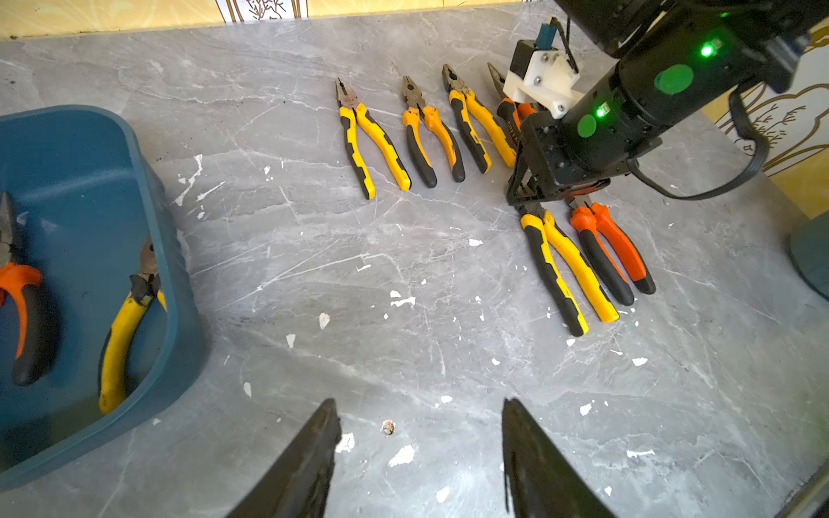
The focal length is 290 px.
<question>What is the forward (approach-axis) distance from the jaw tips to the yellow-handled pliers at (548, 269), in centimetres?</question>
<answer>19</answer>
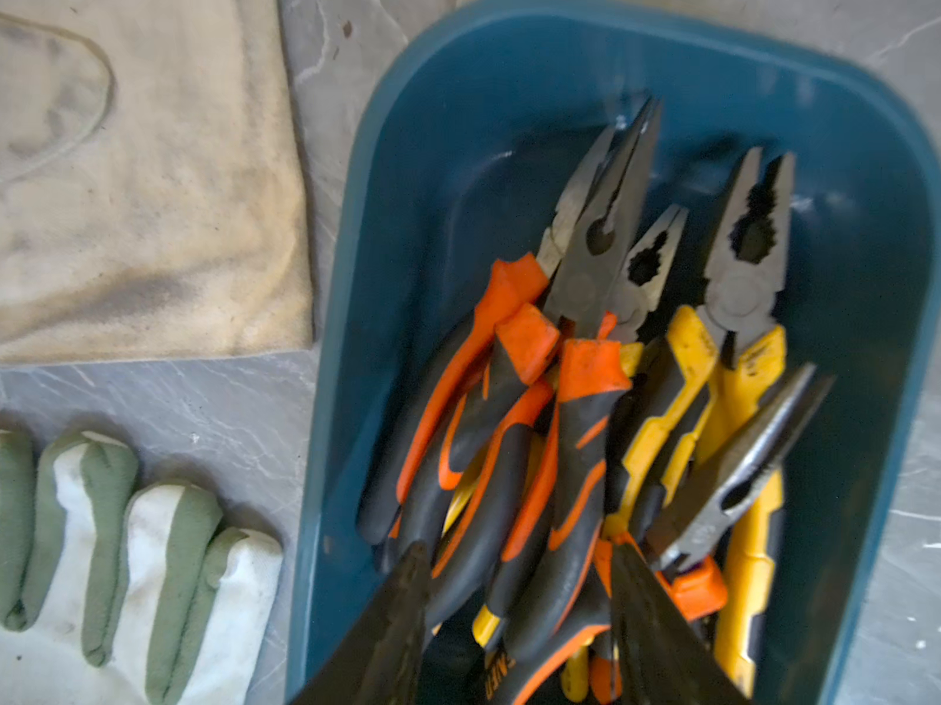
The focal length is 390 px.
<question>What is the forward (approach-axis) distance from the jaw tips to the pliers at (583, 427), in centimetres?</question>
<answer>3</answer>
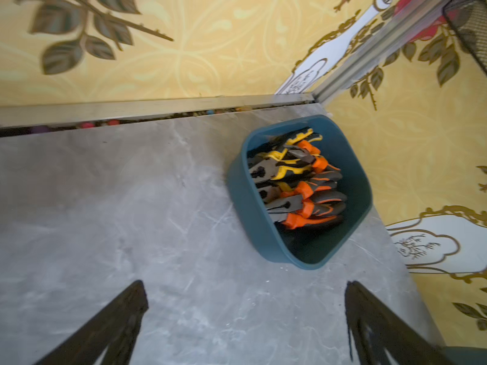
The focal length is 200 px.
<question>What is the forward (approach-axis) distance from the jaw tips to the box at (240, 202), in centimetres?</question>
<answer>15</answer>
